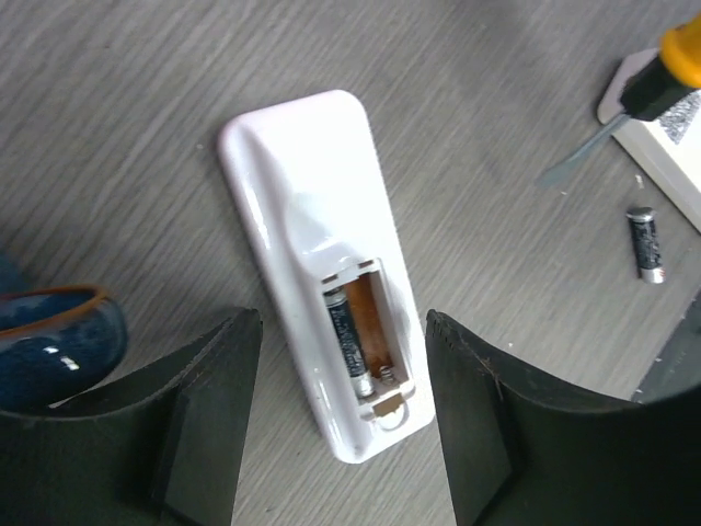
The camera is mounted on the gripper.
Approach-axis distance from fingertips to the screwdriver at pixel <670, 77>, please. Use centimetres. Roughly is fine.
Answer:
2 cm
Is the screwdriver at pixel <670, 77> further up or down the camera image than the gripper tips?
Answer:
up
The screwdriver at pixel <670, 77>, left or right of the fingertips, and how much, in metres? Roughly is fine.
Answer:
right 0.08 m
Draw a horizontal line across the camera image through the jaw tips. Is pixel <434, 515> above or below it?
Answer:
below
